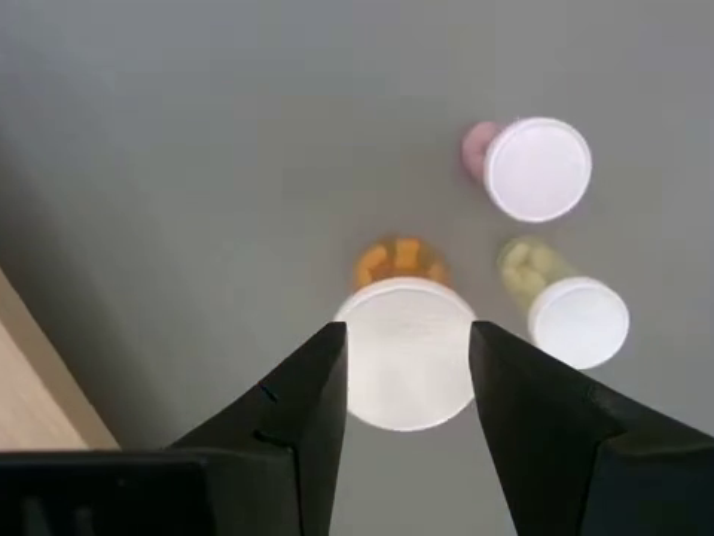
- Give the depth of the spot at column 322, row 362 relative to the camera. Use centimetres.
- roughly 8.4 centimetres
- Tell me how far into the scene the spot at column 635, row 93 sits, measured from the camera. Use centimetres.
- roughly 17.1 centimetres
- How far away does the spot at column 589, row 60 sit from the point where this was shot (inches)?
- roughly 6.6 inches
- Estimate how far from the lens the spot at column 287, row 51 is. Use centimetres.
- roughly 17.3 centimetres
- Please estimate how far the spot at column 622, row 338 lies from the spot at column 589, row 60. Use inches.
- roughly 3.9 inches
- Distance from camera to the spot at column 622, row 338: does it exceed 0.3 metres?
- no
